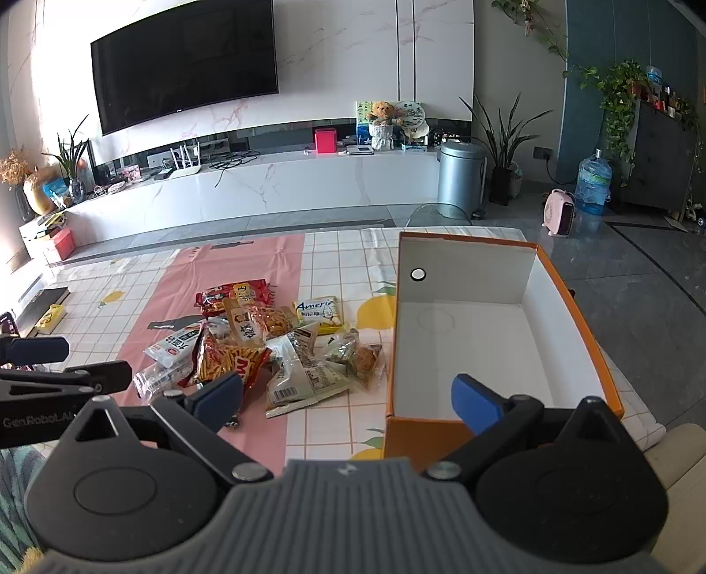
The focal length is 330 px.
Which is the closer of the two, point [320, 34] or point [309, 285]?
That would be point [309, 285].

Say the depth of point [479, 154]. In metres, please.
Somewhere near 1.54 metres.

What distance separates point [523, 80] from the camera? In metres, please.
Looks like 1.64 metres.

Tell me the distance from the camera to point [230, 212]. In metres, please.
The depth is 1.82 metres.

